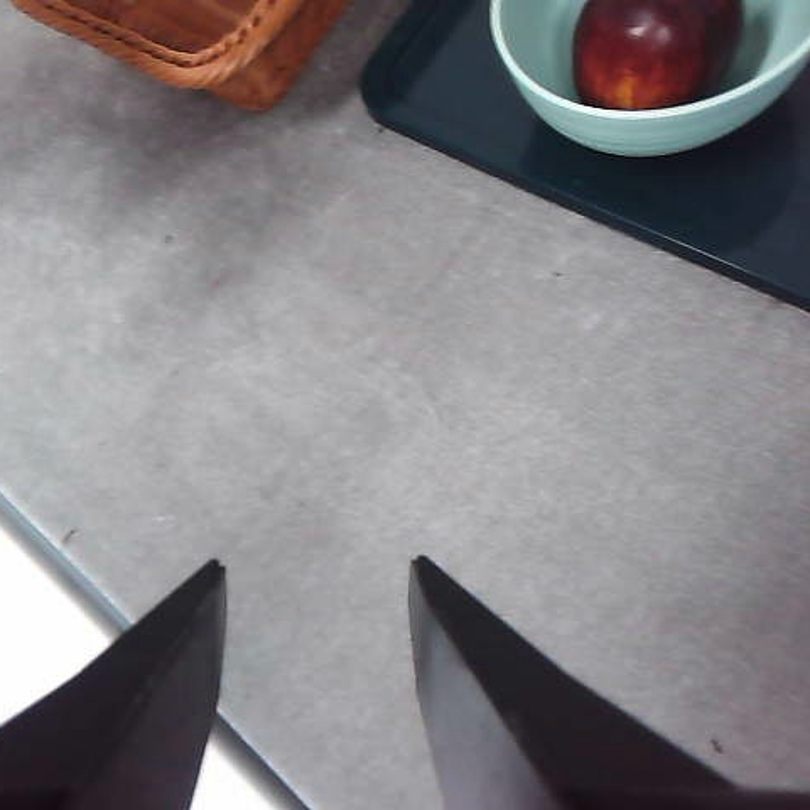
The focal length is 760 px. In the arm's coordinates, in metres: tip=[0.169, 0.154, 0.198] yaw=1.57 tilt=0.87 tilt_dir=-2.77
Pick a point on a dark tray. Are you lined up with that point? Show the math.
Dark tray: pixel (745, 203)
Where the gripper would land if lowered vertically: (505, 675)
Error right in the picture ≈ 0.108 m
Error up in the picture ≈ 0.169 m
Picture right, in the arm's axes = (cos(yaw), sin(yaw)) = (cos(1.57), sin(1.57)) = (0.001, 1.000)
Picture up, in the arm's axes = (-sin(yaw), cos(yaw)) = (-1.000, 0.001)
Move = error right × picture right + error up × picture up = 0.108 × (0.001, 1.000) + 0.169 × (-1.000, 0.001) = (-0.169, 0.108) m
New position = tip + move = (0.169, 0.154) + (-0.169, 0.108) = (0.000, 0.262) m
Length of the move = √((-0.169)² + 0.108²) = 0.201 m
Lined up (within 0.02 m)? 0.201 ≥ 0.02, so no
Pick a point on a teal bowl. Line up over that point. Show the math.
Teal bowl: pixel (530, 29)
Where the gripper would land if lowered vertically: (505, 675)
Error right in the picture ≈ 0.041 m
Error up in the picture ≈ 0.245 m
Picture right, in the arm's axes = (cos(yaw), sin(yaw)) = (cos(1.57), sin(1.57)) = (0.001, 1.000)
Picture up, in the arm's axes = (-sin(yaw), cos(yaw)) = (-1.000, 0.001)
Move = error right × picture right + error up × picture up = 0.041 × (0.001, 1.000) + 0.245 × (-1.000, 0.001) = (-0.245, 0.041) m
New position = tip + move = (0.169, 0.154) + (-0.245, 0.041) = (-0.076, 0.195) m
Length of the move = √((-0.245)² + 0.041²) = 0.248 m
Lined up before moving (within 0.02 m)? 0.248 ≥ 0.02, so no
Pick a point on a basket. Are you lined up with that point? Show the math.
Basket: pixel (238, 49)
Where the gripper would land if lowered vertically: (505, 675)
Error right in the picture ≈ -0.078 m
Error up in the picture ≈ 0.253 m
Picture right, in the arm's axes = (cos(yaw), sin(yaw)) = (cos(1.57), sin(1.57)) = (0.001, 1.000)
Picture up, in the arm's axes = (-sin(yaw), cos(yaw)) = (-1.000, 0.001)
Move = error right × picture right + error up × picture up = -0.078 × (0.001, 1.000) + 0.253 × (-1.000, 0.001) = (-0.253, -0.078) m
New position = tip + move = (0.169, 0.154) + (-0.253, -0.078) = (-0.084, 0.076) m
Length of the move = √((-0.253)² + (-0.078)²) = 0.265 m
Lined up (within 0.02 m)? 0.265 ≥ 0.02, so no
